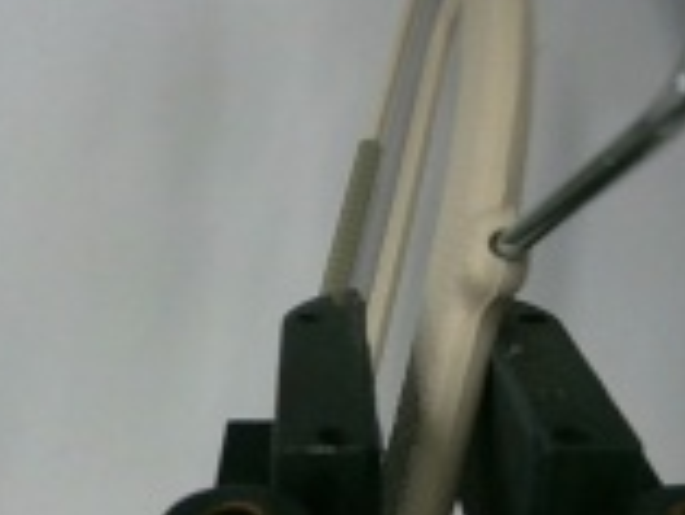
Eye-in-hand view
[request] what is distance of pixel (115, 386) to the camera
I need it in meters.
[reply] about 0.255 m
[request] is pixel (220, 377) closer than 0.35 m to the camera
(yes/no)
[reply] yes
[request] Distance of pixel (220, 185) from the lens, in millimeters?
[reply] about 271 mm
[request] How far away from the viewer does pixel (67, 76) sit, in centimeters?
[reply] about 34.6 cm
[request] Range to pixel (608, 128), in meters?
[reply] about 0.209 m
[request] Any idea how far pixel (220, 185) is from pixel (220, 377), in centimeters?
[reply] about 6.1 cm
